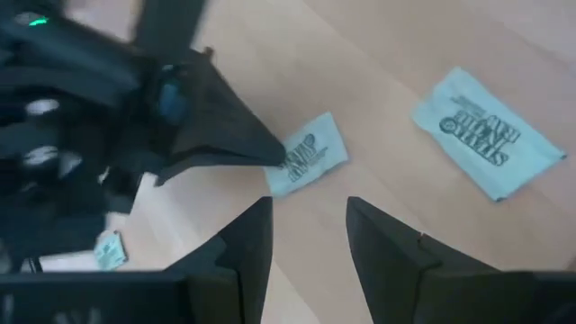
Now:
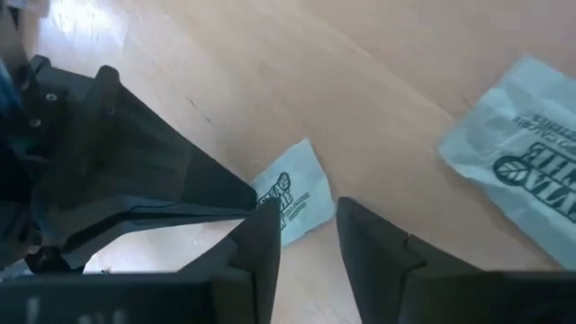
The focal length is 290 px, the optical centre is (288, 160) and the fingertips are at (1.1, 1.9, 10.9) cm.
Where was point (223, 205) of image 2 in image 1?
[262, 156]
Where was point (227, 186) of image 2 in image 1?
[267, 144]
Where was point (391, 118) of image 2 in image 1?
[383, 97]
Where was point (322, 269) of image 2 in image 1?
[333, 203]
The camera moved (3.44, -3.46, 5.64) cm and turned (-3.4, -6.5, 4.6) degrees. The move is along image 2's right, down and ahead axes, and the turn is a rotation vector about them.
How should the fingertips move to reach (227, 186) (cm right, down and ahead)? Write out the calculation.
Match in image 1: (267, 144)
Lens distortion: small
With the camera's turn undone = (267, 144) rotated by (3.4, 6.5, -4.6) degrees = (298, 127)
Shift in x = 298 - 227 = 71 px
Pixels from centre = 298 - 288 = 10 px
Depth = (focal length × move right - pixels from centre × move ahead) / shift = (290 × 3.44 - 10 × 5.64) / 71 = (997.6 - 56.4) / 71 = 941.2 / 71 = 13.3 cm
Right of the camera = (x - centre x) × depth / focal length = (227 - 288) × 13.3 / 290 = -2.8 cm
Down from the camera = (y - centre y) × depth / focal length = (186 - 160) × 13.3 / 290 = 1.2 cm
From the fingertips = (right, down, depth) - fingertips = (-2.8, 1.2, 13.3) - (1.1, 1.9, 10.9) = (-3.9, -0.7, 2.4) cm
Is that point where the fingertips would close? no
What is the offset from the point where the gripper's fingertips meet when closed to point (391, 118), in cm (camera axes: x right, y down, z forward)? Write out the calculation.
Match in image 1: (383, 97)
Lens distortion: small
With the camera's turn undone = (383, 97) rotated by (3.4, 6.5, -4.6) degrees = (416, 66)
Shift in y = 66 - 118 = -52 px
Pixels from centre = 66 - 160 = -94 px
Depth = (focal length × move down - pixels from centre × move ahead) / shift = (290 × (-3.46) - (-94) × 5.64) / (-52) = (-1003.4 - (-530.16)) / (-52) = -473.24 / (-52) = 9.1 cm
Right of the camera = (x - centre x) × depth / focal length = (391 - 288) × 9.1 / 290 = 3.2 cm
Down from the camera = (y - centre y) × depth / focal length = (118 - 160) × 9.1 / 290 = -1.3 cm
From the fingertips = (right, down, depth) - fingertips = (3.2, -1.3, 9.1) - (1.1, 1.9, 10.9) = (2.1, -3.2, -1.8) cm
Is that point where the fingertips would close? no
